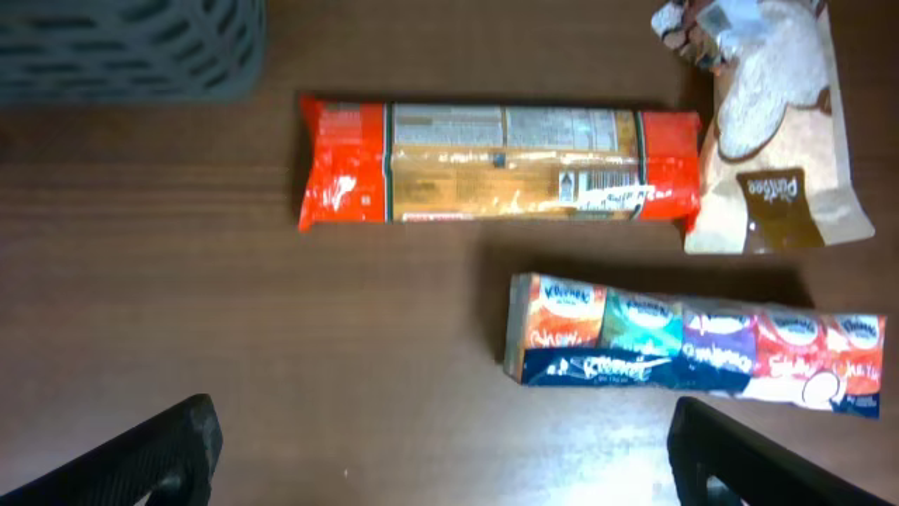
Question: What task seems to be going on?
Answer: A gripper seems to be about to pick up packaged items from a table, perhaps to put them in the basket.

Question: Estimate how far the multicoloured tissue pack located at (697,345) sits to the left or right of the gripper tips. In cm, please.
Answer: 16.3 centimeters to the right

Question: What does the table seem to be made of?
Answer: Brown wood

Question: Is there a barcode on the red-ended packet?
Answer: Yes, there is

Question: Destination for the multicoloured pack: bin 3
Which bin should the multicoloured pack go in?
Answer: Bin 3

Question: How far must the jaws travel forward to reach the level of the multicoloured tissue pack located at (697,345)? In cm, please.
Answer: 17.3 centimeters

